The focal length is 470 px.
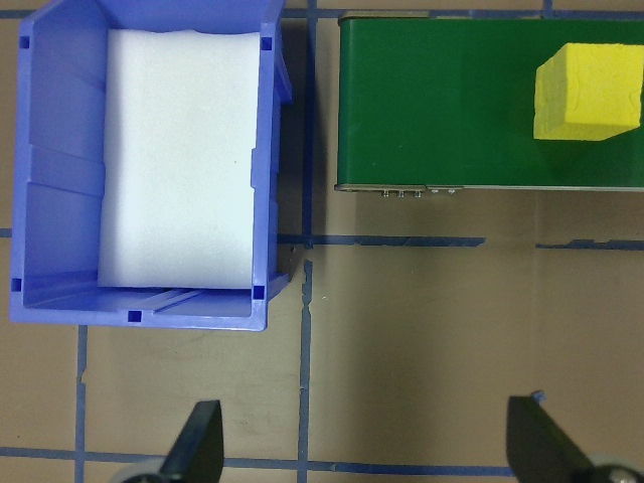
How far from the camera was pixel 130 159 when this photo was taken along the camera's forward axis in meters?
0.460

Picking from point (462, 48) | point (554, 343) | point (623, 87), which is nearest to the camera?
point (623, 87)

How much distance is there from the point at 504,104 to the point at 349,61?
0.469 ft

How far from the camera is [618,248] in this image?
0.476 metres

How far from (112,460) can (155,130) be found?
355 mm

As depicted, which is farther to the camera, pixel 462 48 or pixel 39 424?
pixel 39 424

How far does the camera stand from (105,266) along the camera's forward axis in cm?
45.9

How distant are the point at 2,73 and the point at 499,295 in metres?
0.581

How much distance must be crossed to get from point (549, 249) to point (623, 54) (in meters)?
0.197

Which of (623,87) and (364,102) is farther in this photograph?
(364,102)

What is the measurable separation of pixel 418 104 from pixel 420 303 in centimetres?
20.0

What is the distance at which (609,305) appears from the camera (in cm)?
47.7

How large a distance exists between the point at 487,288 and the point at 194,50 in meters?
0.380

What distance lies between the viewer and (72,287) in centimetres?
42.1

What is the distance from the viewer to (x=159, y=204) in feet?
1.503

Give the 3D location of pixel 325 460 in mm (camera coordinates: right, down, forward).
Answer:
(0, 230, 492)

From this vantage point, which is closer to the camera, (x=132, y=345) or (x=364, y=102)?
(x=364, y=102)

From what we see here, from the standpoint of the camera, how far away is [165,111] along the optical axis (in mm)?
460

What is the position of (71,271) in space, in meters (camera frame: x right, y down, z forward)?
(-0.228, 0.026, 0.419)

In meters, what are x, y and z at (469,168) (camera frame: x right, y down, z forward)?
(0.128, -0.066, 0.415)

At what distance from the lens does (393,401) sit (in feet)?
1.602

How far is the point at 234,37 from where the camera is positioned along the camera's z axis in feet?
1.504

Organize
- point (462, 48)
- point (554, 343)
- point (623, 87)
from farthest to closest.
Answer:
point (554, 343)
point (462, 48)
point (623, 87)
